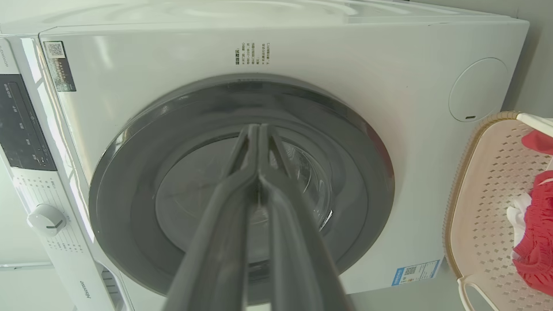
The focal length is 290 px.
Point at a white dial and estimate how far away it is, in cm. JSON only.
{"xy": [47, 220], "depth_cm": 49.8}
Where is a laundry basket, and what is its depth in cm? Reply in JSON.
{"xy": [500, 167], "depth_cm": 42.0}
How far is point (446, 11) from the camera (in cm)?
52.5
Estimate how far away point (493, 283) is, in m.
0.429
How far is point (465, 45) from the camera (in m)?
0.416
